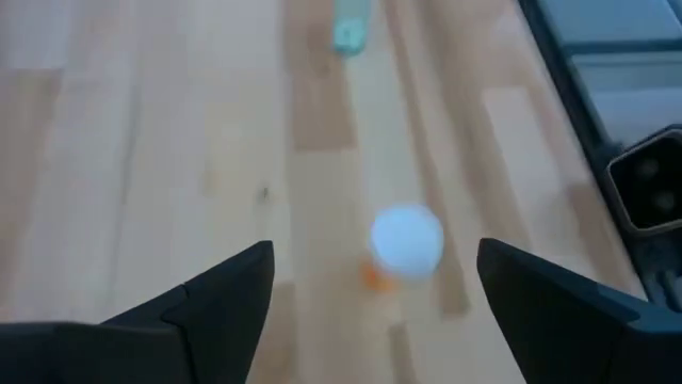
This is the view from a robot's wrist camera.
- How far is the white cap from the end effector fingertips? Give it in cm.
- about 1.9 cm
